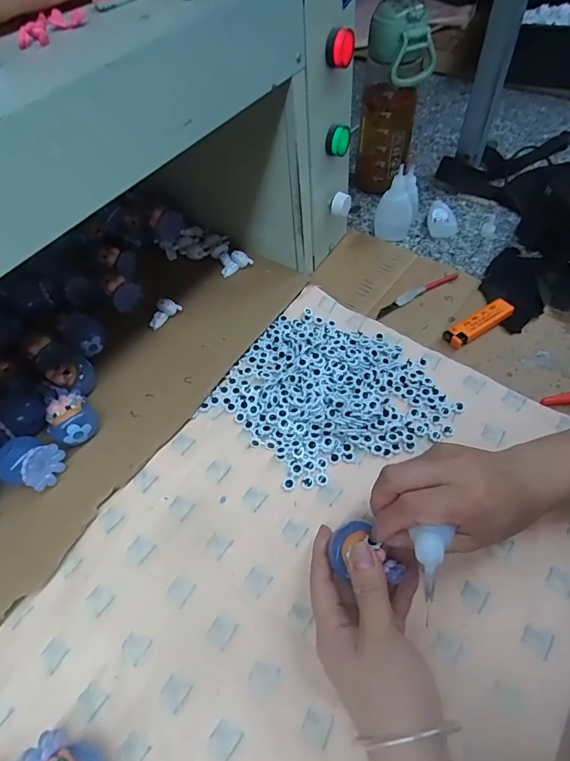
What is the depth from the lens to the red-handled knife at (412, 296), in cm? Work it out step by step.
Edges: (376, 317), (458, 273)
Real span parallel to the image plane ≈ 10.9 cm
Span in the image = √((458 − 376)² + (317 − 273)²) = 93 px
Focal length ≈ 430 px
Distance = focal length × real span ÷ span in the image = 430 × 10.9 ÷ 93 = 50.4 cm
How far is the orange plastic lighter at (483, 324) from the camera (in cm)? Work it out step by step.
Edges: (447, 342), (510, 303)
Real span parallel to the image plane ≈ 8.0 cm
Span in the image = √((510 − 447)² + (342 − 303)²) = 74 px
Distance = focal length × real span ÷ span in the image = 430 × 8.0 ÷ 74 = 46.5 cm
